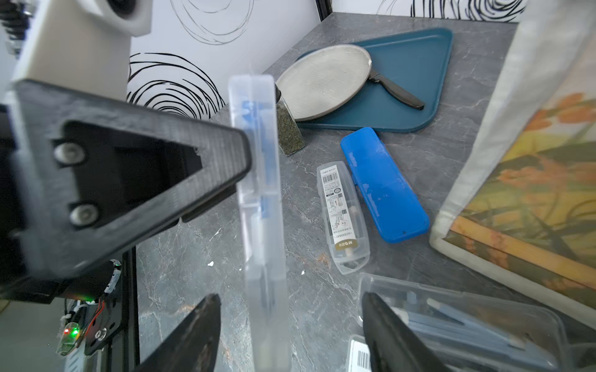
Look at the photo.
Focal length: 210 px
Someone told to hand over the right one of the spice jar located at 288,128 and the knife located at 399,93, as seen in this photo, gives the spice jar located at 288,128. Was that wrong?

yes

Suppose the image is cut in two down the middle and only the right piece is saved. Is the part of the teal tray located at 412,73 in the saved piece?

yes

